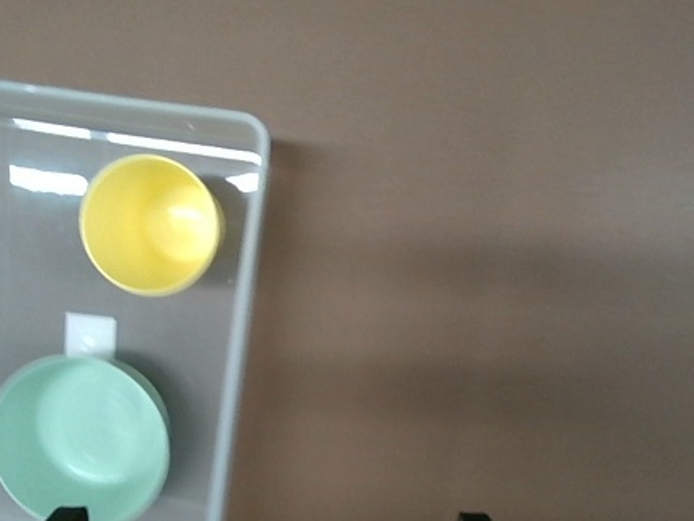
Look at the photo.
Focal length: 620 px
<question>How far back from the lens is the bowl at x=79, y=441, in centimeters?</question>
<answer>43cm from the camera.</answer>
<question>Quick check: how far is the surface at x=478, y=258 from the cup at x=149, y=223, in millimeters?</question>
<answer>About 224mm, straight-line.</answer>
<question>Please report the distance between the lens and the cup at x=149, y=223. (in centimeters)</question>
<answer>Maybe 41cm.</answer>
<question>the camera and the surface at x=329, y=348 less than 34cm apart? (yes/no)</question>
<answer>No.</answer>
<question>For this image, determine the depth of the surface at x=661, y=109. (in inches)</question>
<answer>I'd say 17in.</answer>
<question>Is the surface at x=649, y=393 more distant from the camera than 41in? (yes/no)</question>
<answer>No.</answer>
